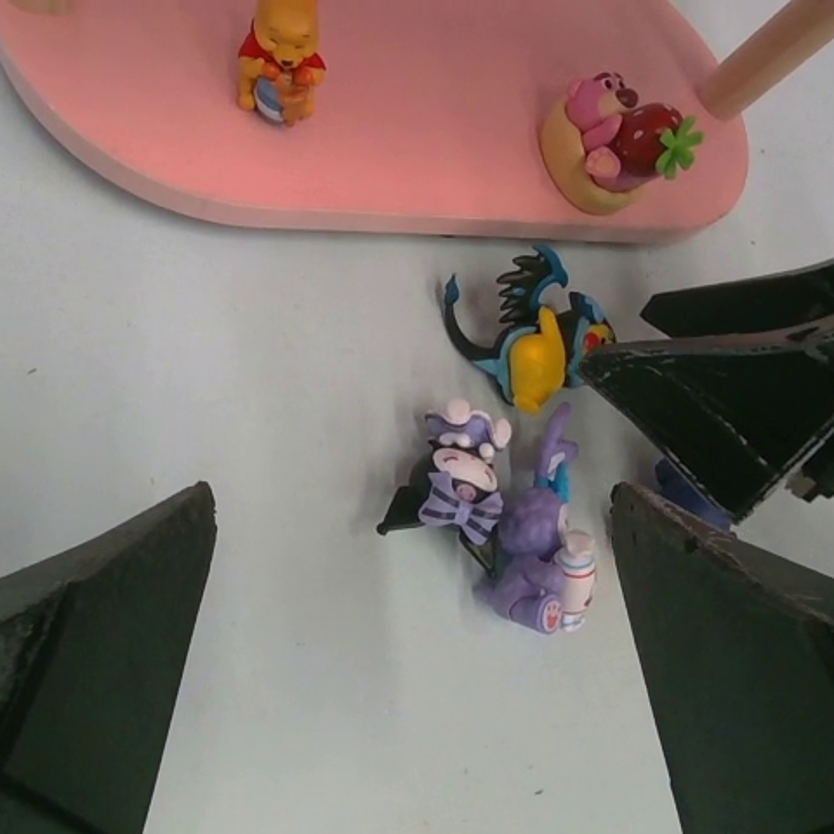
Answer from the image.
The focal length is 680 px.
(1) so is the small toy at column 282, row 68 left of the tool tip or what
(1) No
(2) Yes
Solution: 2
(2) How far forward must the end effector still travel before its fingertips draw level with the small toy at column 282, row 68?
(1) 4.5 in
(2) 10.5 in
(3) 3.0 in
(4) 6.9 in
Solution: 4
